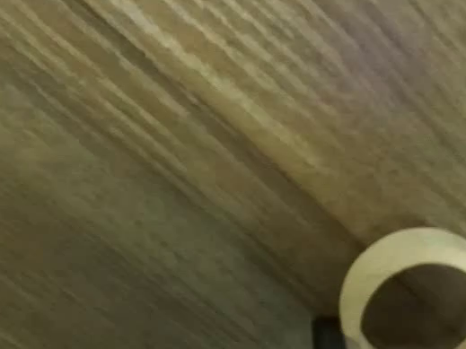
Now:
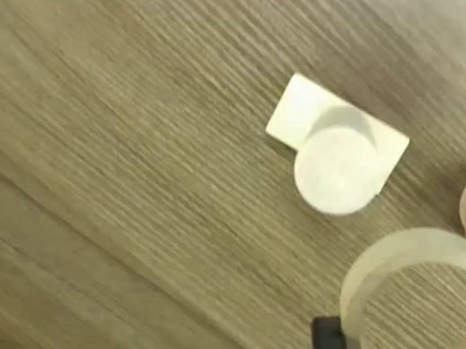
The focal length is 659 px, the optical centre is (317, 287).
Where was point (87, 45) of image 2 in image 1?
out of view
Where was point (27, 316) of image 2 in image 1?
out of view
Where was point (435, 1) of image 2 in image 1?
out of view
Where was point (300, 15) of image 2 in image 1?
out of view
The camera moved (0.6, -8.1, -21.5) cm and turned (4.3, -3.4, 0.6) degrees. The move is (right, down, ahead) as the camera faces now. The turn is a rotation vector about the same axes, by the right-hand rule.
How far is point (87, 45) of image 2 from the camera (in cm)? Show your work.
In image 1: out of view, so can't triangulate
Estimated depth ≈ 33.1 cm
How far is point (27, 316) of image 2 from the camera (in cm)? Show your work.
In image 1: out of view, so can't triangulate
Estimated depth ≈ 38.1 cm
